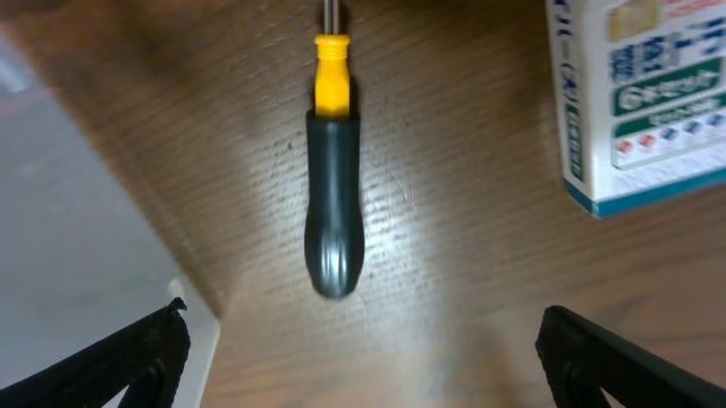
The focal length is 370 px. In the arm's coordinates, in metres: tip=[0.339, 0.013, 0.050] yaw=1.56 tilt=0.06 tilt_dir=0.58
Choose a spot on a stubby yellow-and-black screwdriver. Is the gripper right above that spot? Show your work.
Stubby yellow-and-black screwdriver: at (334, 224)
Where the gripper would land: (355, 236)
Error right in the image ~ -0.008 m
Error up in the image ~ 0.005 m
Image right, in the arm's axes = (cos(yaw), sin(yaw)) = (cos(1.56), sin(1.56)) = (0.011, 1.000)
Image up, in the arm's axes = (-sin(yaw), cos(yaw)) = (-1.000, 0.011)
Move = error right * image right + error up * image up = -0.008 * (0.011, 1.000) + 0.005 * (-1.000, 0.011) = (-0.005, -0.008) m
New position = tip + move = (0.339, 0.013) + (-0.005, -0.008) = (0.334, 0.005) m
Distance to move = sqrt((-0.005)**2 + (-0.008)**2) = 0.009 m
Lined up (within 0.02 m)? 0.009 < 0.02, so yes
